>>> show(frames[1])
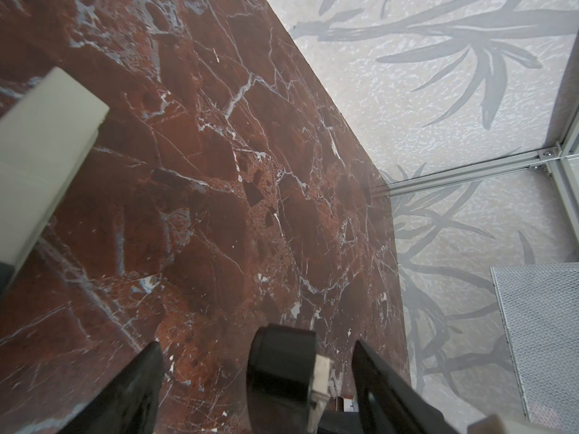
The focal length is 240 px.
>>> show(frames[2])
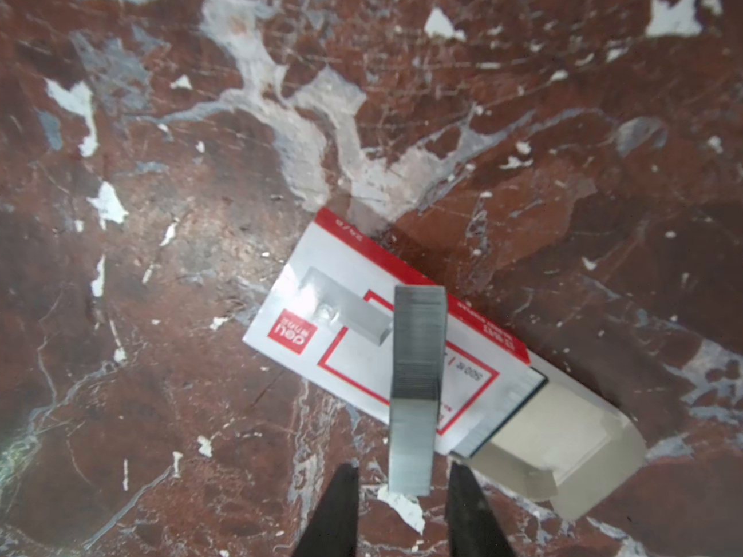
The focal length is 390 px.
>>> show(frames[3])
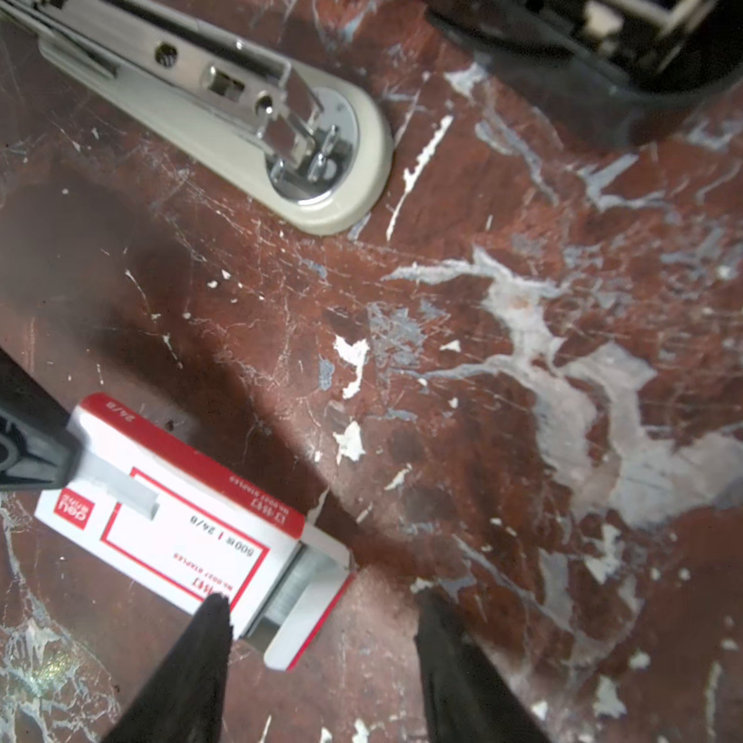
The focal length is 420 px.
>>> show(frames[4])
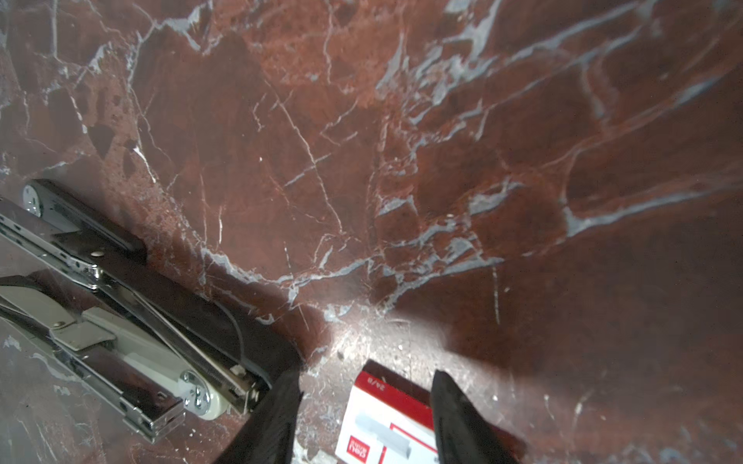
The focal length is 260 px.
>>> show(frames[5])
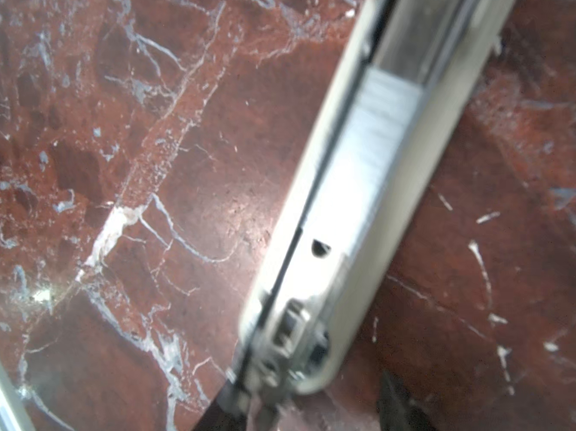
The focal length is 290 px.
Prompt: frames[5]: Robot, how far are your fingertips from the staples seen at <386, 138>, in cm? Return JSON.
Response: {"estimate_cm": 7.5}

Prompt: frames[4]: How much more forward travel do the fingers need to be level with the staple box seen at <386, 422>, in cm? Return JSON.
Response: {"estimate_cm": 0.5}

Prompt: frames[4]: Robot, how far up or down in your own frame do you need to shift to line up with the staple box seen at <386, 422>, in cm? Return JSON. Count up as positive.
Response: {"up_cm": -3.2}

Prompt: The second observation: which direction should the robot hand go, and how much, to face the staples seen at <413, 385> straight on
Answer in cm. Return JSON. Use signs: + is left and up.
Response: {"left_cm": -0.5, "up_cm": 1.9}

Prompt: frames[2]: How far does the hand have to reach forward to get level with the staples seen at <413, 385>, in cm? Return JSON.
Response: {"estimate_cm": 1.0}

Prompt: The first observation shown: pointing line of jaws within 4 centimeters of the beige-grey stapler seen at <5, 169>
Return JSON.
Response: {"estimate": false}

